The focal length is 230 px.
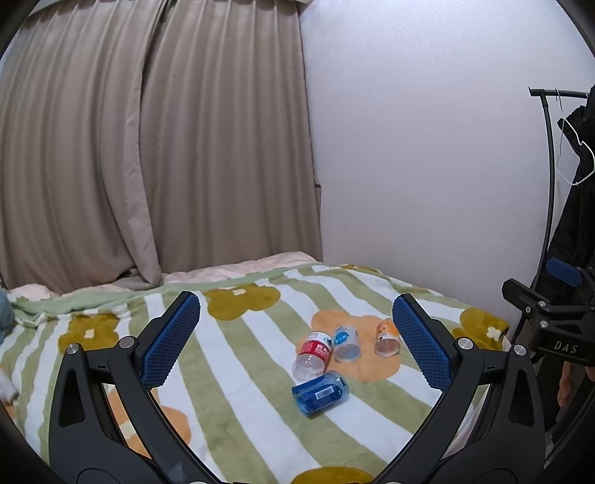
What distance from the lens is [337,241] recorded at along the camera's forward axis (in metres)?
1.246

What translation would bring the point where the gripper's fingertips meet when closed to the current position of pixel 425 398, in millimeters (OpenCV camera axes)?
(242, 281, 162)

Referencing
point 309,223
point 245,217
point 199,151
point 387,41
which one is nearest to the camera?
point 387,41

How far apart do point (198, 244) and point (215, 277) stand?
0.249 metres

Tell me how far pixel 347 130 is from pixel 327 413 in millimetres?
1143

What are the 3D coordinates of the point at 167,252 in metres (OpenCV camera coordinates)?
(-0.633, 0.110, 0.992)

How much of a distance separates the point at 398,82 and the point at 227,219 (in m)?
1.050

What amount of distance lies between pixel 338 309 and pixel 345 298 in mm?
57

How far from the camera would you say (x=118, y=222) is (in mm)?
739

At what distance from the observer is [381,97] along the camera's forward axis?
85.9 cm

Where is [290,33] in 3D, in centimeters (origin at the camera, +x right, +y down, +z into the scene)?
(-4.7, -135.7, 116.3)

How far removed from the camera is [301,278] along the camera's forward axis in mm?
839

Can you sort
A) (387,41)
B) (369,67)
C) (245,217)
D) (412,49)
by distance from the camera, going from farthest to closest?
(245,217), (369,67), (387,41), (412,49)

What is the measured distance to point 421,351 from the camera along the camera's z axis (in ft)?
0.248

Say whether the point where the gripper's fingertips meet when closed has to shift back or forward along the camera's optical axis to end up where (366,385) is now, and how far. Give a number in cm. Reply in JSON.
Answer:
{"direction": "forward", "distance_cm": 22.9}

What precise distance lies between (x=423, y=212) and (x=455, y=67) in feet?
1.993

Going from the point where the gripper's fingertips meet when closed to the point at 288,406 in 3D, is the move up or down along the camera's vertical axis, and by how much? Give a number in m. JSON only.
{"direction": "down", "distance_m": 0.289}

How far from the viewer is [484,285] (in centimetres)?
60.1

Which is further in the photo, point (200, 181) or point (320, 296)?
point (200, 181)

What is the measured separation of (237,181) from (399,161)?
79.4 centimetres

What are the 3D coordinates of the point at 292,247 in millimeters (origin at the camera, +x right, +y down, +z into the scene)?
(-29, 102, 1354)

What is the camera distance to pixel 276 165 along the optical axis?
1.261m

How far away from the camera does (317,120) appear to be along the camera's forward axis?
4.053ft

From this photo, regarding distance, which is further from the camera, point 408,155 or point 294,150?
point 294,150

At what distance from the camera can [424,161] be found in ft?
2.504

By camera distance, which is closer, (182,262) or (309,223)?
(182,262)

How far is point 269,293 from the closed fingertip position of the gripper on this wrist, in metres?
0.622
